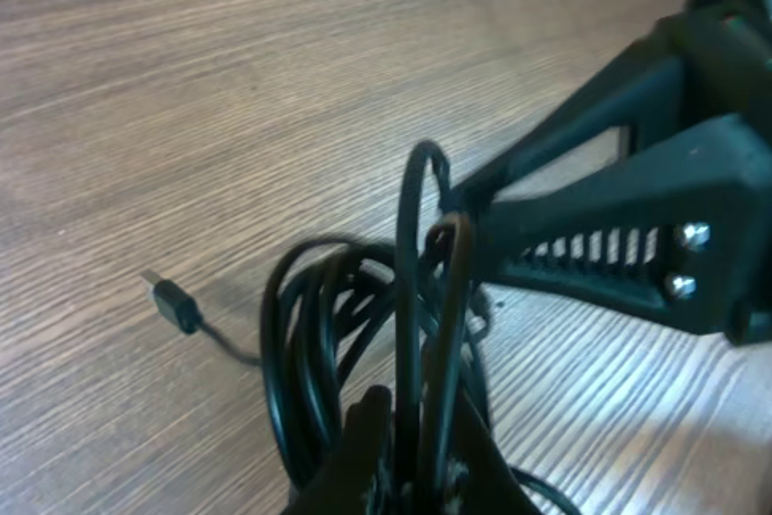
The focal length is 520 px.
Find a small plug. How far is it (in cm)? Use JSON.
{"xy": [175, 304], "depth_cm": 22.9}
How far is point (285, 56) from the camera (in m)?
0.30
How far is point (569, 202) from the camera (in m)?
0.13
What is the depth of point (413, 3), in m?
0.37
